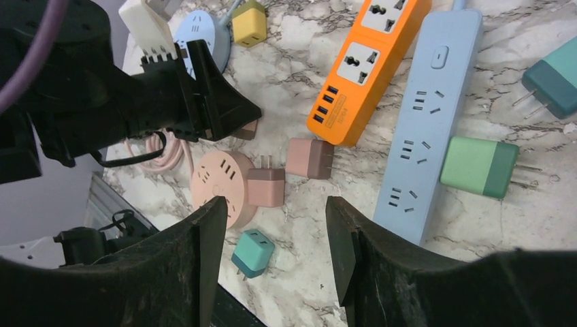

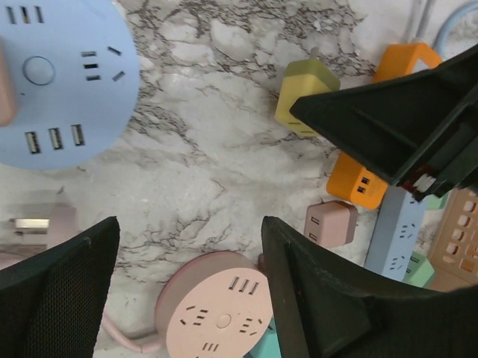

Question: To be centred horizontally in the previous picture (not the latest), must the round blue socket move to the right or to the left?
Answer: right

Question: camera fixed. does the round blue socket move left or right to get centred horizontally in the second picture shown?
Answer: right

